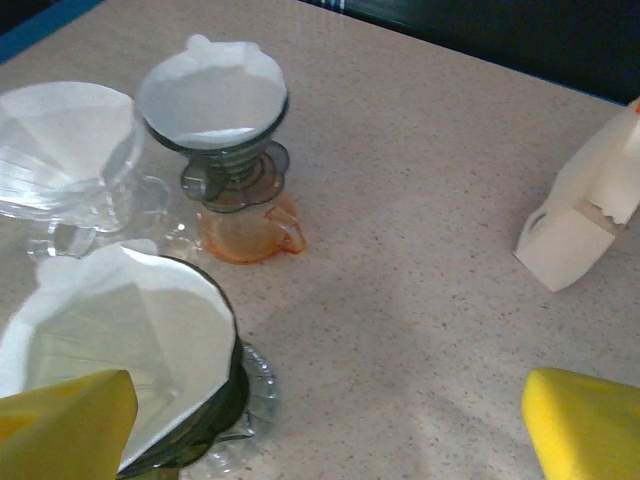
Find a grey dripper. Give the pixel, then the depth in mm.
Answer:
[228, 155], 270 mm

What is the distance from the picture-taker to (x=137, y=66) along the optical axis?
573 mm

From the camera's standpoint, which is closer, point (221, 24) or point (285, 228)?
point (285, 228)

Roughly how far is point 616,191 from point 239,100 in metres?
0.32

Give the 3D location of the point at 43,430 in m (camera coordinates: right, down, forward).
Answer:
(-0.047, 0.031, 0.065)

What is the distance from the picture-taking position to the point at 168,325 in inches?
8.78

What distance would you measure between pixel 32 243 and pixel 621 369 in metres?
0.59

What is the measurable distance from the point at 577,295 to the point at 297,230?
0.932ft

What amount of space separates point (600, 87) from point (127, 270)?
64.7cm

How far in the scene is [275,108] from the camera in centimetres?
27.2

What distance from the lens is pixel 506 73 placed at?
1.845 ft

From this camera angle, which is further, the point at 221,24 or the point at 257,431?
the point at 221,24

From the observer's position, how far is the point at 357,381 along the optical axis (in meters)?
0.34

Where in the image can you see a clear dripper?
(60, 175)

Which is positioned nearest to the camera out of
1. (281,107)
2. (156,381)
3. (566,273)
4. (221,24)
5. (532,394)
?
(532,394)

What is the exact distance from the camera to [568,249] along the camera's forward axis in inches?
13.89

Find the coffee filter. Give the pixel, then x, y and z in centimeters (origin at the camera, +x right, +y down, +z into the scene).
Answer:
[110,335], at (-11.7, 5.1, 21.6)

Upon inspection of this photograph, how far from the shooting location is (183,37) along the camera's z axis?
0.61 meters

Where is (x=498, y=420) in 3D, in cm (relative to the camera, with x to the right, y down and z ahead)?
(14.9, 14.9, 32.7)

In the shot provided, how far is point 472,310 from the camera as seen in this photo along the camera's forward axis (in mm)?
377

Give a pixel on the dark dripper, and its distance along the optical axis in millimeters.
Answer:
[228, 395], 181 millimeters
